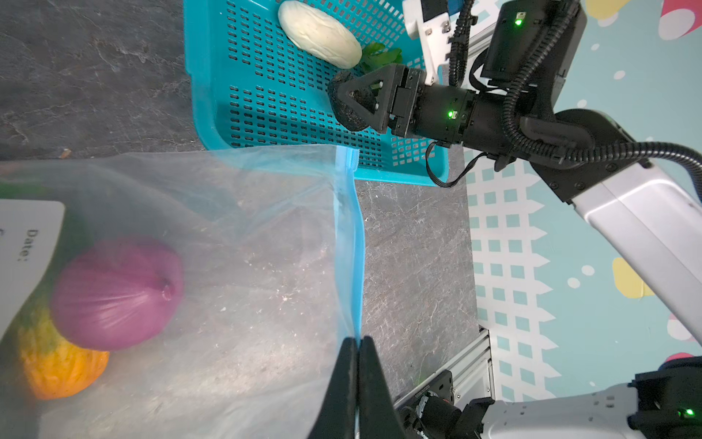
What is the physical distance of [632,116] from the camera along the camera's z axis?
0.469 m

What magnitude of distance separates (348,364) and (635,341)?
0.691 m

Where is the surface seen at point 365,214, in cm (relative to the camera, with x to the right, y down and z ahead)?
(1.7, 0.4, 41.8)

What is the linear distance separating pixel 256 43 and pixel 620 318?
30.73 inches

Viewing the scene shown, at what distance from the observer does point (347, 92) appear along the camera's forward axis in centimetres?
29.9

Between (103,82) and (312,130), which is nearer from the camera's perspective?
(103,82)

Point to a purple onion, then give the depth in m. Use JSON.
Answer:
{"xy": [118, 293], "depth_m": 0.178}

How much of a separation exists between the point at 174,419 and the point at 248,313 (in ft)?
0.340

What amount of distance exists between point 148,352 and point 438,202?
1.736 ft

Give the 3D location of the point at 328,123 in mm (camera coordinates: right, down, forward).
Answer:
(-43, -128, 380)

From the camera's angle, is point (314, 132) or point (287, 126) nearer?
point (287, 126)

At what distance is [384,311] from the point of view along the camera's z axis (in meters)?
0.428

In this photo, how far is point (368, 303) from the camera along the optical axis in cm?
40.4

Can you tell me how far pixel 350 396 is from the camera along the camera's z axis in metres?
0.067

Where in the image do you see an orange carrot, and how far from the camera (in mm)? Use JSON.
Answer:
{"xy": [64, 368], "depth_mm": 171}

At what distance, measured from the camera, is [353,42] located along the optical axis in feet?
1.200

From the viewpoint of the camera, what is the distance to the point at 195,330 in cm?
25.2

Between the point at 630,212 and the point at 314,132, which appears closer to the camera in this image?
the point at 630,212

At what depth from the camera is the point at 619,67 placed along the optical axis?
0.481 meters
